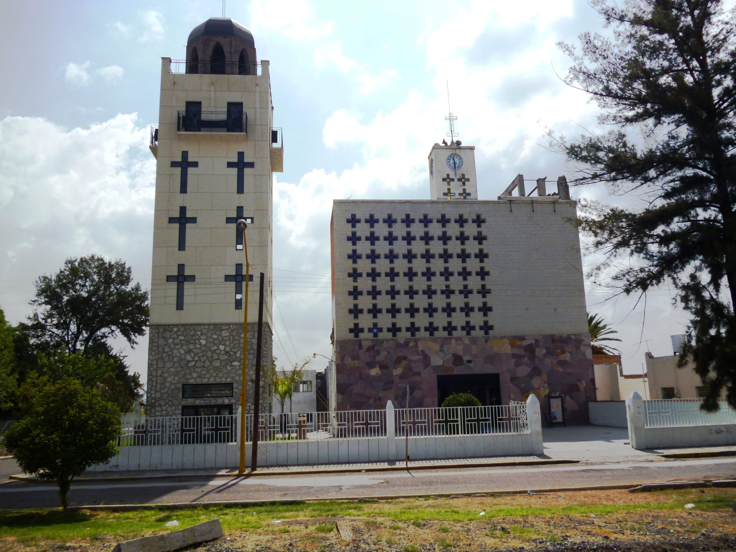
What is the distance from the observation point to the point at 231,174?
2902 centimetres

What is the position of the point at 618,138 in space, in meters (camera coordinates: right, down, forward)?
(5.49, -3.01, 12.27)

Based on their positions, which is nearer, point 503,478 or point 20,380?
point 503,478

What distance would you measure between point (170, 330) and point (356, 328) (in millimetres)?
10323

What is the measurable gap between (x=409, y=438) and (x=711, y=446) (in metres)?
11.7

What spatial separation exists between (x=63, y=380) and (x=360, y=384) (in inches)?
761

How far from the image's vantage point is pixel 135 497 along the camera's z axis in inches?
576

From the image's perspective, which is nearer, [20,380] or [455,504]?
[455,504]

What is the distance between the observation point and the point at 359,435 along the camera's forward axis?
21.5 meters

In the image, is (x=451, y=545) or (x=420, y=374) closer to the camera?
(x=451, y=545)

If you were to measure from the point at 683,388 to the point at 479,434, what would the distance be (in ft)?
71.9

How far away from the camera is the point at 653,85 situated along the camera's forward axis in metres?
11.8

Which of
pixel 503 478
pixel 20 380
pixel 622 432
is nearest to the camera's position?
pixel 503 478

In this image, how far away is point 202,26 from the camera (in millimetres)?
31562

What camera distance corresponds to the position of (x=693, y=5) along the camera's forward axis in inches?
478

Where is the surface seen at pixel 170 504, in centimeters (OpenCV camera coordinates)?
(-452, 524, 1280)

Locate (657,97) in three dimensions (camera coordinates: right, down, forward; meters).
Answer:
(6.10, -3.76, 11.78)

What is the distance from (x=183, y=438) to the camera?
2134 cm

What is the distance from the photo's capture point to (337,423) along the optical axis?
70.9 feet

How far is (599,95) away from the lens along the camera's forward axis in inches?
500

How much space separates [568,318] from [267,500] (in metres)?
25.8

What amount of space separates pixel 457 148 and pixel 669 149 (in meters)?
28.9

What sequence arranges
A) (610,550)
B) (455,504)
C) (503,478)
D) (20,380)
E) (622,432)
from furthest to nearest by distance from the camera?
(20,380), (622,432), (503,478), (455,504), (610,550)
